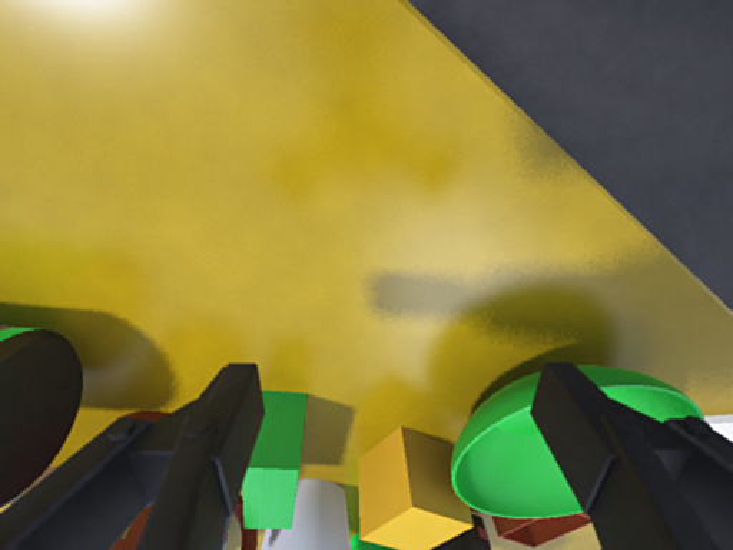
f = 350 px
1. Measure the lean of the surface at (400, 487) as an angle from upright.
0 deg
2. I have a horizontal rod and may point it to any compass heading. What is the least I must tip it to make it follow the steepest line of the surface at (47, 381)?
90 deg
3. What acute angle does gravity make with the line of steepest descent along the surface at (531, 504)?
18 deg
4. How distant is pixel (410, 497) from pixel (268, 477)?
8.0 centimetres
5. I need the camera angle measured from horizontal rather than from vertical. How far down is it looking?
56 deg
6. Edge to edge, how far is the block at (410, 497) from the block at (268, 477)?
4.2 centimetres
